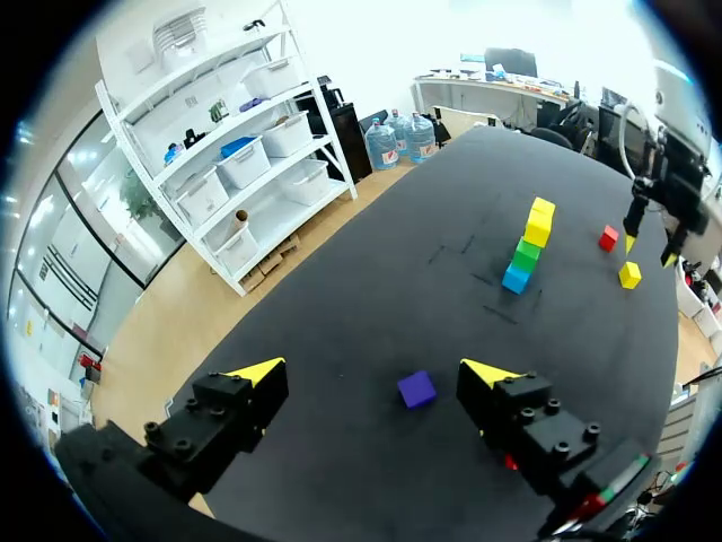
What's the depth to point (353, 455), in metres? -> 0.204 m.
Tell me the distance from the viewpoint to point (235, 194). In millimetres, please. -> 1164 mm.
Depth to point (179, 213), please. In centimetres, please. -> 96.8 cm.
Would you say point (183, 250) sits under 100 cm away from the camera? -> No.
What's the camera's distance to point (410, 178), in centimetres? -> 49.1 cm.
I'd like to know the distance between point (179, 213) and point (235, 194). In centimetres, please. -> 35.7 cm.
